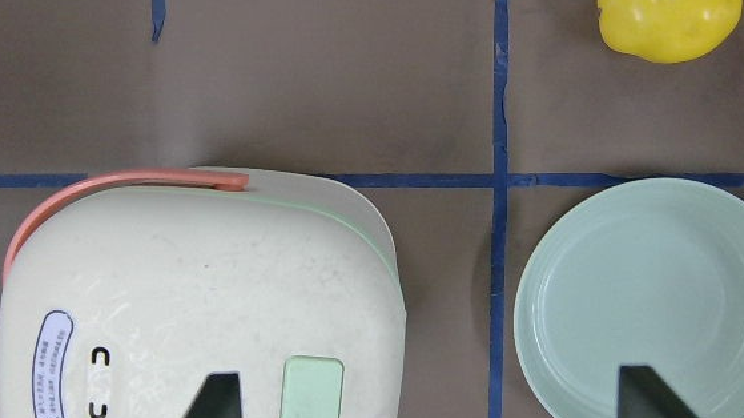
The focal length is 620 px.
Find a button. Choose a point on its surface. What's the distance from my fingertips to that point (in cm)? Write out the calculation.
Where the fingertips would meet: at (426, 385), depth ~ 16.0 cm
Button: at (313, 378), depth ~ 26.9 cm
Ahead = object depth - fingertip depth = 26.9 - 16.0 = 10.9 cm
Right of the fingertips ~ -4.2 cm
Down from the fingertips ~ 3.8 cm
Straight-line distance = sqrt(ahead**2 + right**2 + down**2) = sqrt(10.9**2 + (-4.2)**2 + 3.8**2) = 12.3 cm
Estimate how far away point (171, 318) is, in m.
0.268
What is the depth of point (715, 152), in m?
0.438
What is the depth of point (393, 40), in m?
0.437
